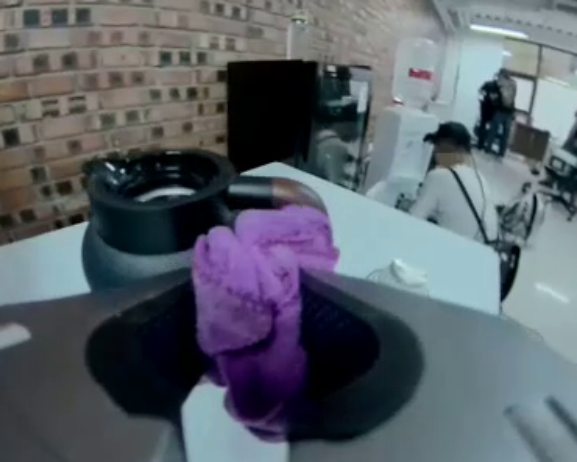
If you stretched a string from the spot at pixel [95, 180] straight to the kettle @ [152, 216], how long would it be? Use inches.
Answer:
2.2 inches
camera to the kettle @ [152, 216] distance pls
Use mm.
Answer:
104 millimetres
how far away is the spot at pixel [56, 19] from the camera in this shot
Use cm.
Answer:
24.3 centimetres
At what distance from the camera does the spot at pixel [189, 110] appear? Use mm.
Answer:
674 millimetres
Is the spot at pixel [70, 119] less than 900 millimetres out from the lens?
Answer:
yes
